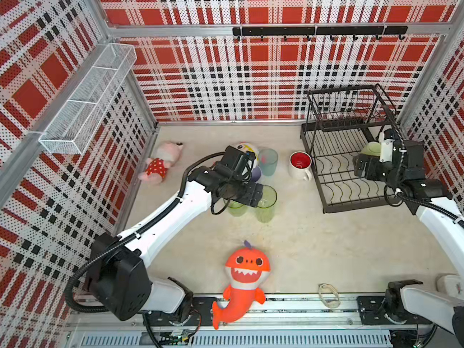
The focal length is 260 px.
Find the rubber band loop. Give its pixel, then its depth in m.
(332, 304), 0.741 m
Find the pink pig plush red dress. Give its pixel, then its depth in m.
(157, 166), 1.005 m
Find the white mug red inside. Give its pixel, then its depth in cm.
(300, 162), 106.4 cm
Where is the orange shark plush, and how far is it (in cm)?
(246, 268), 76.6 cm
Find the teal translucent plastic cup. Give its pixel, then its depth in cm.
(268, 159), 103.4 cm
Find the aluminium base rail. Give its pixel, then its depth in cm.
(283, 322), 73.6 cm
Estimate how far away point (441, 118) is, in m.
1.00
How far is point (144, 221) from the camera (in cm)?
46.7
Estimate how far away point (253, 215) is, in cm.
93.8
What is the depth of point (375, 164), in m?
0.72
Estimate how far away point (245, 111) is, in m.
1.27
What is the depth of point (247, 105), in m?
1.24
